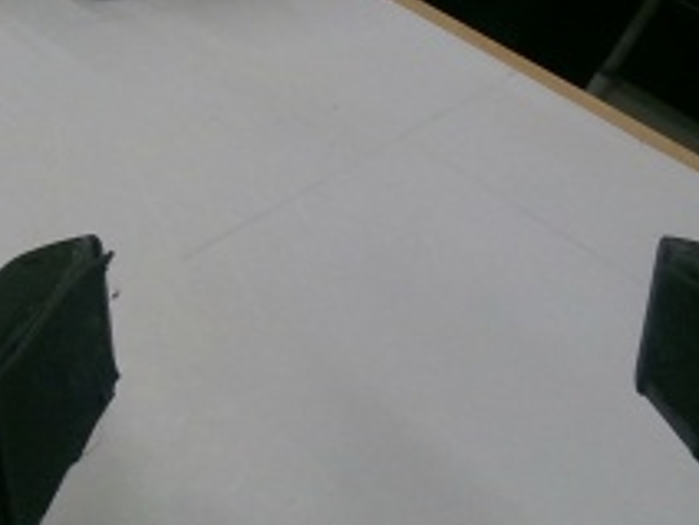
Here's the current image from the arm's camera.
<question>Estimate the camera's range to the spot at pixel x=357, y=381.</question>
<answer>18.4 centimeters</answer>
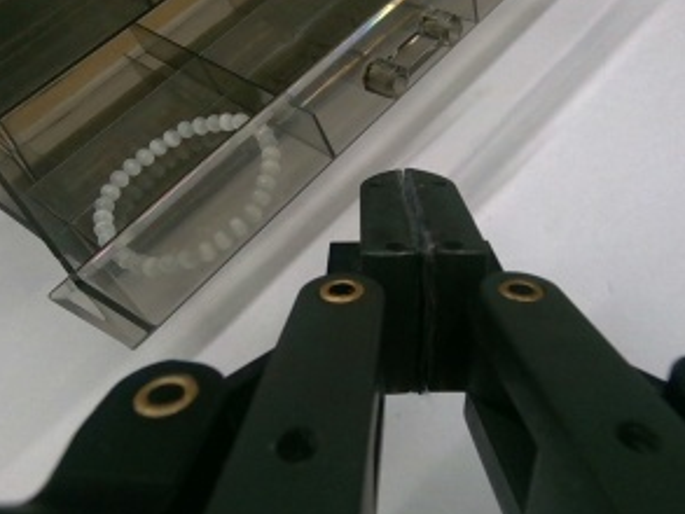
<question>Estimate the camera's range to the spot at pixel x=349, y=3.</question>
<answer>21.6 centimeters</answer>
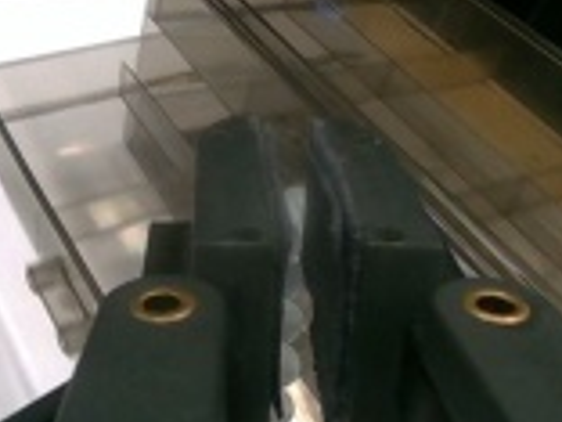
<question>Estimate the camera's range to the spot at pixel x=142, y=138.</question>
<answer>32.8 centimeters</answer>
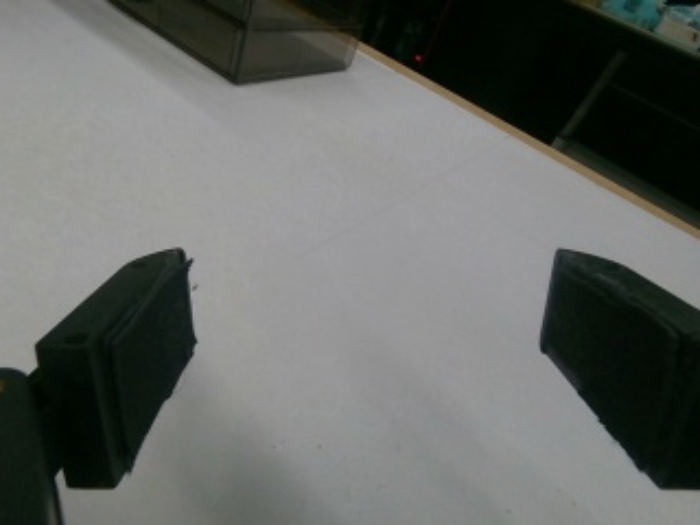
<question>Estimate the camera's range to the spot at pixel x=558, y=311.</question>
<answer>9.9 centimeters</answer>
